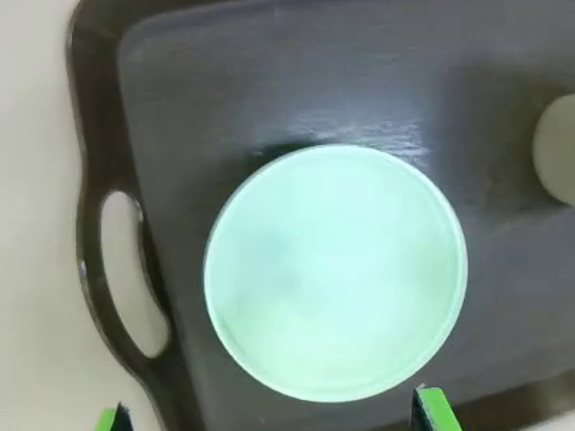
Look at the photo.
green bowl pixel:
(334,271)
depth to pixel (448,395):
29 cm
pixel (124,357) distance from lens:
23 cm
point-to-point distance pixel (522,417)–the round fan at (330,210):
round fan not visible
